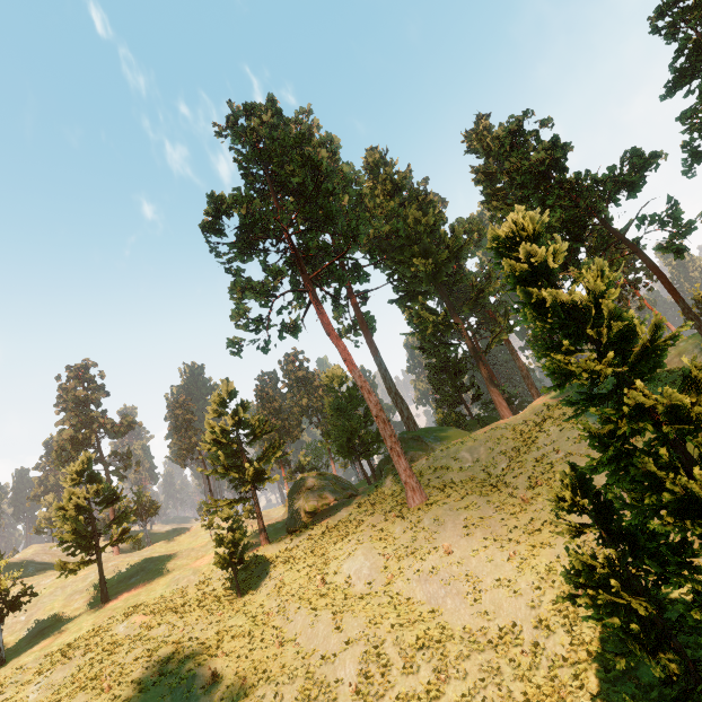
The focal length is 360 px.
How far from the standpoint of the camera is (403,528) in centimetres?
2643

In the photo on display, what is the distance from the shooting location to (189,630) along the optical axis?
78.7 feet

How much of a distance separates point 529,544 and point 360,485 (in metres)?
38.9

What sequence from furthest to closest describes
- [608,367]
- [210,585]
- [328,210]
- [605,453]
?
[328,210] > [210,585] > [608,367] > [605,453]

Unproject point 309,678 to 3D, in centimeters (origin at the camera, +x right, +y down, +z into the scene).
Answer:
(-202, 1601, 1785)

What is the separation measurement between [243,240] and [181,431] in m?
49.9

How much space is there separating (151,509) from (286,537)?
130 feet

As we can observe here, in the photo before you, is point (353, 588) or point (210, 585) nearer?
point (353, 588)

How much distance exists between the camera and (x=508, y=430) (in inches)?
1367

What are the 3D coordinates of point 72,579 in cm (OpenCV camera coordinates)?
(-3181, 2604, 4157)

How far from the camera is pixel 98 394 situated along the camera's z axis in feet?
219

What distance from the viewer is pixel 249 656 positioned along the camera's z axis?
20.3m

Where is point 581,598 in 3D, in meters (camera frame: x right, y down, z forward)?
(6.78, 7.26, 10.70)

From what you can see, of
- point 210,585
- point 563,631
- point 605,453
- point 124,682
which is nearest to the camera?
point 605,453

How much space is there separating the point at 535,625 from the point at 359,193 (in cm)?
5329

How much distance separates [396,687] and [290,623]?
770cm

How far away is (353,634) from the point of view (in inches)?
766

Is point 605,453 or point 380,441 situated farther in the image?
point 380,441

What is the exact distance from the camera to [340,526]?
3189 centimetres

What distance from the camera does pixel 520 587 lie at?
19018 mm

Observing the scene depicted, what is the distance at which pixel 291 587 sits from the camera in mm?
25044

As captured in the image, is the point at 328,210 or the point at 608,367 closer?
the point at 608,367

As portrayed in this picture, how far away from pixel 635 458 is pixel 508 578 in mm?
14877
